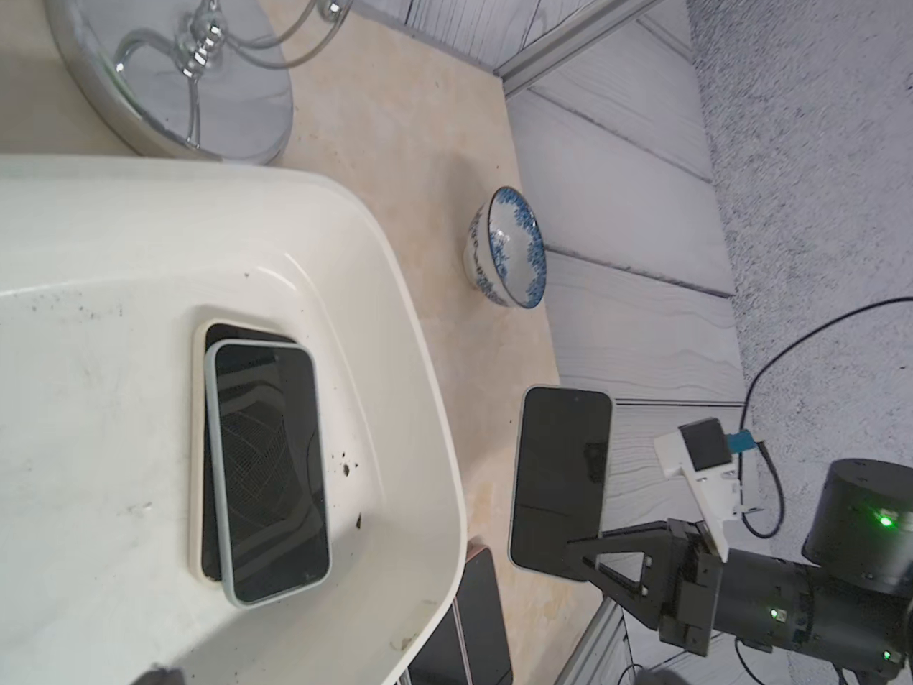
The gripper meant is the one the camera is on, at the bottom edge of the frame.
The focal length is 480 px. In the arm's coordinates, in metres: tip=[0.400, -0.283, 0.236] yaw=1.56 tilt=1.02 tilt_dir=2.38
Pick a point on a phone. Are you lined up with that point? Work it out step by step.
Phone: at (260, 377)
Going straight down, the gripper lands at: (65, 579)
Error right in the picture ≈ 0.087 m
Error up in the picture ≈ 0.107 m
Picture right, in the arm's axes = (cos(yaw), sin(yaw)) = (cos(1.56), sin(1.56)) = (0.011, 1.000)
Picture up, in the arm's axes = (-sin(yaw), cos(yaw)) = (-1.000, 0.011)
Move = error right * picture right + error up * picture up = 0.087 * (0.011, 1.000) + 0.107 * (-1.000, 0.011) = (-0.106, 0.088) m
New position = tip + move = (0.400, -0.283) + (-0.106, 0.088) = (0.294, -0.195) m
Distance to move = sqrt((-0.106)^2 + 0.088^2) = 0.138 m
Lined up (within 0.02 m)? 0.138 >= 0.02, so no
